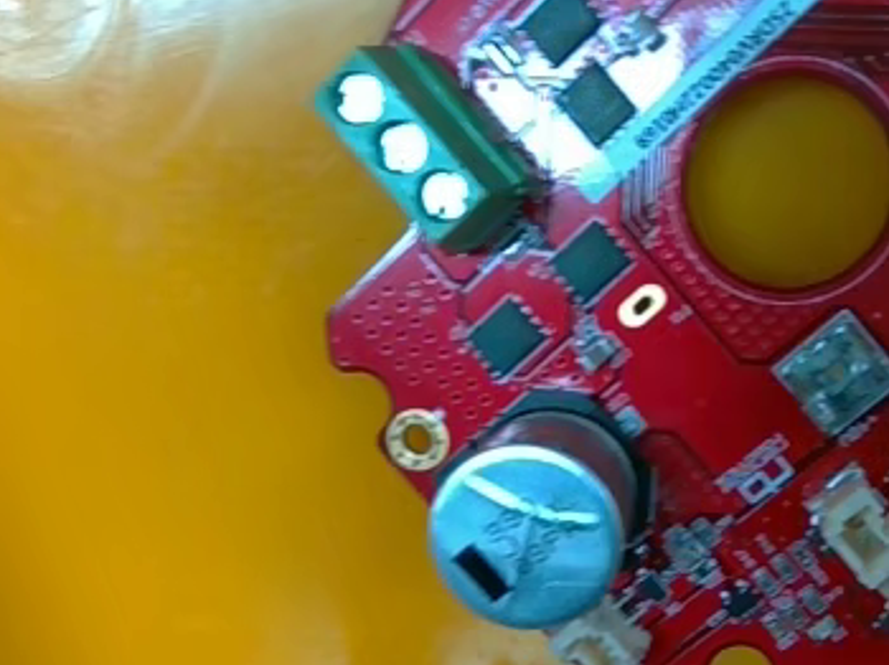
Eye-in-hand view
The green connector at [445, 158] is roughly 2 cm across.
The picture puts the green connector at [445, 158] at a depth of 8 cm.
